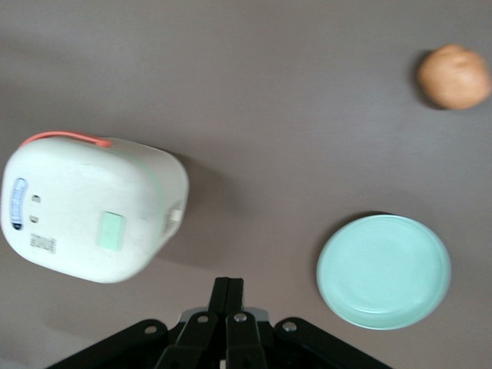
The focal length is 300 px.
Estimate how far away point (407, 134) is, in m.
0.452
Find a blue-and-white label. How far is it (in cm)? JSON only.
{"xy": [21, 184], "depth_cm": 33.4}
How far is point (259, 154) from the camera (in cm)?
48.3
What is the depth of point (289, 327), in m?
0.101
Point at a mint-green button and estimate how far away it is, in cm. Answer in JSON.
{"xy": [111, 222], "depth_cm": 33.2}
